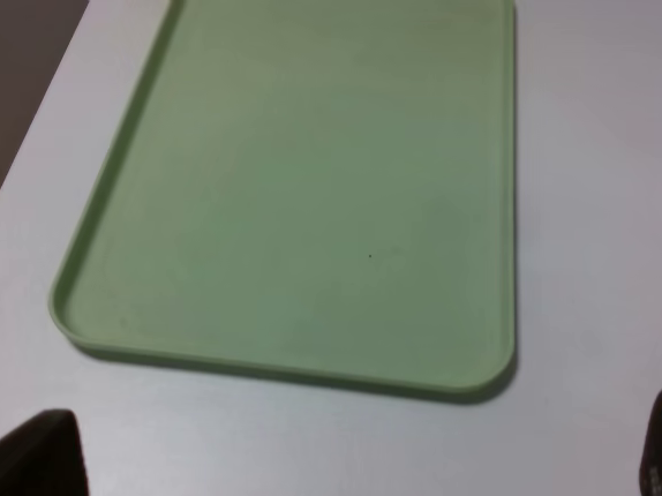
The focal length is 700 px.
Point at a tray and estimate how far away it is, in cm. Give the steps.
Position in the image: (299, 213)
Opposite edges: (91, 197), (512, 197)
Size in pixels = 512 - 91 = 421 px
Real size ≈ 27.5 cm
Distance = focal length × real size / size in pixels = 700 × 27.5 / 421 = 45.7 cm
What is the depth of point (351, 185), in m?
0.471
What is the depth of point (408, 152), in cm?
48.6
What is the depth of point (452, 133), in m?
0.496
